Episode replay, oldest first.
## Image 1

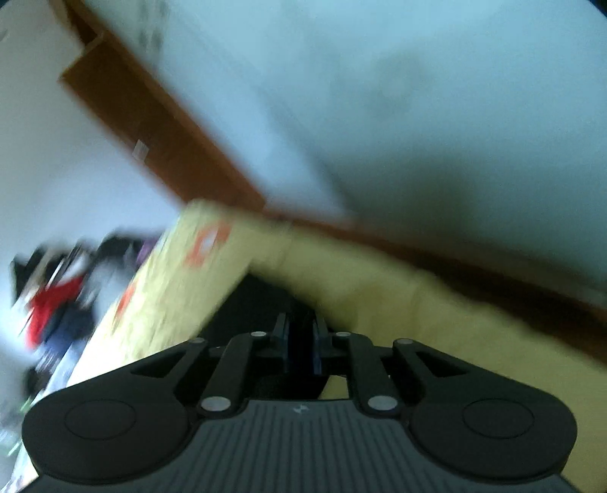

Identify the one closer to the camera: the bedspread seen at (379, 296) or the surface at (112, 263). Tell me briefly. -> Closer: the bedspread seen at (379, 296)
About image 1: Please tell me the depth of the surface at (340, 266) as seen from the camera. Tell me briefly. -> 19.8 cm.
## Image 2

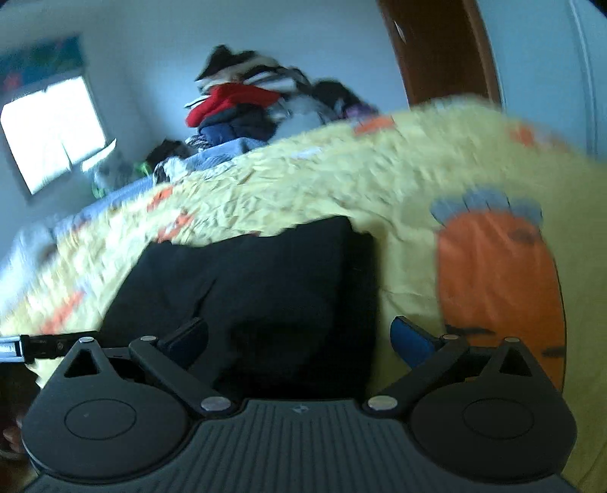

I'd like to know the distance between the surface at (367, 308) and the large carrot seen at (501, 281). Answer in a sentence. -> That's roughly 8.8 cm.
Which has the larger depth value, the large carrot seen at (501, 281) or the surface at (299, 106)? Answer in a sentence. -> The surface at (299, 106) is further.
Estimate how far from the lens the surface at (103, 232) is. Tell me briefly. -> Estimated at 63.3 cm.
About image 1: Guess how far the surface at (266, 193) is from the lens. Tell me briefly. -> Around 148.2 cm.
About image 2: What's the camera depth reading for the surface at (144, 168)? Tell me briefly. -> 210.0 cm, roughly.
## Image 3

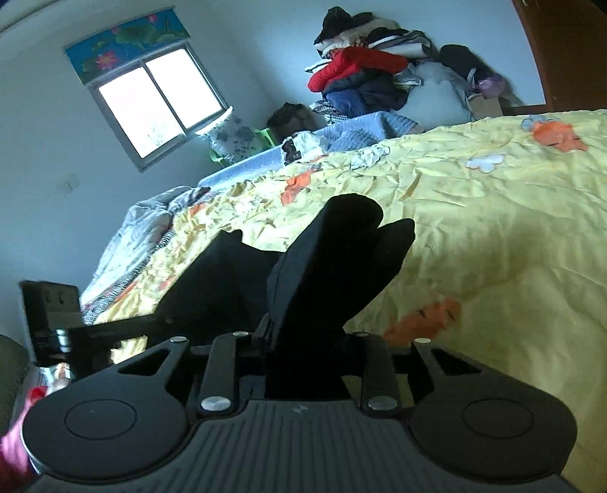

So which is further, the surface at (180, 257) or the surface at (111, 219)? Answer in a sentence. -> I'd go with the surface at (111, 219).
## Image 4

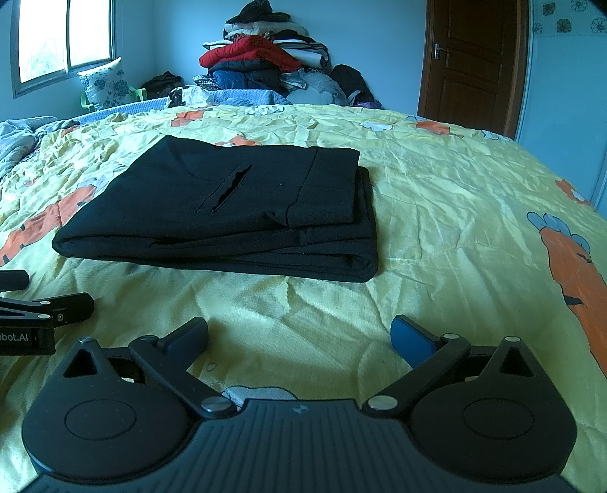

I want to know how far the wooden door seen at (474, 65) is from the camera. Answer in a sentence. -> I'd say 162.1 cm.
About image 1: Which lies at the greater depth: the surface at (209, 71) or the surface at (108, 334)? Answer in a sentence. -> The surface at (209, 71) is further away.
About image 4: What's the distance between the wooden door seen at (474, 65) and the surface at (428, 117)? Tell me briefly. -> Around 67.5 cm, point to point.
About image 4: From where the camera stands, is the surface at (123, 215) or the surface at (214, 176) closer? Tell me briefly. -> Should be the surface at (123, 215).
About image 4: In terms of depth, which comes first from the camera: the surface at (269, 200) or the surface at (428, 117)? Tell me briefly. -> The surface at (269, 200), by the look of it.
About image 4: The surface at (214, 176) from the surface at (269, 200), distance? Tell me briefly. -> 7.8 cm
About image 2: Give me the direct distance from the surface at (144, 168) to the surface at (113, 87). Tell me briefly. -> Looks like 123.2 cm.
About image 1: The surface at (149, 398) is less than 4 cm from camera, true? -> No
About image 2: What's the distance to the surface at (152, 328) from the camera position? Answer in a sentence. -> I'd estimate 19.1 cm.
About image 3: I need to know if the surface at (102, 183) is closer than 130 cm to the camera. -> No
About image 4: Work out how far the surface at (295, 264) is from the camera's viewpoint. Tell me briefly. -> Looks like 17.5 cm.
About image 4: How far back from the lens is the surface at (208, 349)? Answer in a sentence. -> I'd estimate 13.4 cm.
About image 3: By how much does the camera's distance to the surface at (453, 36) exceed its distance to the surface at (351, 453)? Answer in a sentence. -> That's about 134.9 cm.
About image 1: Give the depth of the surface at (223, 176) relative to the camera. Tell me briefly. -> Roughly 237.5 cm.
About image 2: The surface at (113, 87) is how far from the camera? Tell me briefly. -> About 211.8 cm from the camera.
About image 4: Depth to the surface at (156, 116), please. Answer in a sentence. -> The surface at (156, 116) sits about 62.8 cm away.
